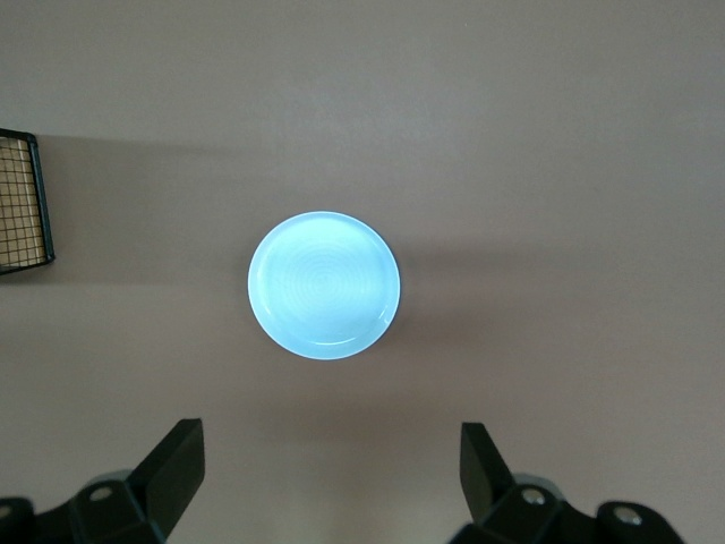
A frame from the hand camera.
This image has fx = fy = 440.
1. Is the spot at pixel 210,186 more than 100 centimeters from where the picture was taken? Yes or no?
No
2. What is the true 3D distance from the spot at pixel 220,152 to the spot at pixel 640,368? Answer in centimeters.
59.4 centimeters
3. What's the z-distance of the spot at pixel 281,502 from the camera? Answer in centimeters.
61.8 centimeters
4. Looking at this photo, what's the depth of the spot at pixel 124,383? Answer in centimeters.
58.8 centimeters
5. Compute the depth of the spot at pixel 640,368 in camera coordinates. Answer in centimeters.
56.1 centimeters
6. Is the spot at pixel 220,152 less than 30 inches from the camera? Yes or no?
Yes
